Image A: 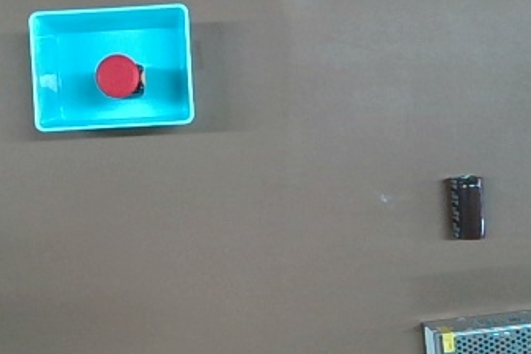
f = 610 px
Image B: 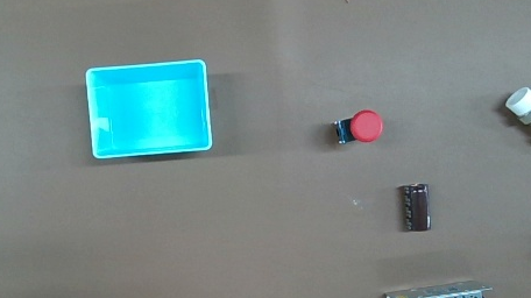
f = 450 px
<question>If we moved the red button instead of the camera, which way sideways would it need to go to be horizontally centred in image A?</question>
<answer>right</answer>
